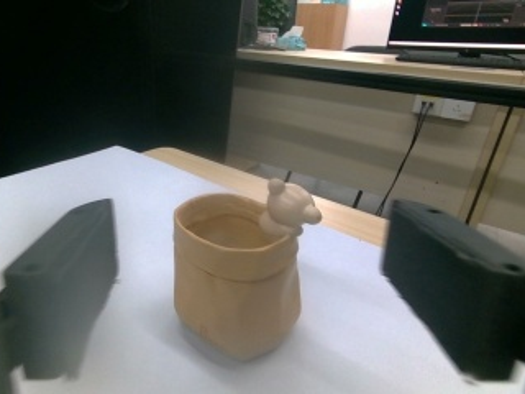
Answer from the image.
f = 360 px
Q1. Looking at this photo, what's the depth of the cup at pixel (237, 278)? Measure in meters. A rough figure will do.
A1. 0.19 m.

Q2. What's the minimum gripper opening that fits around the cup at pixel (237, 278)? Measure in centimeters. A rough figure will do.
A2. 7 cm.

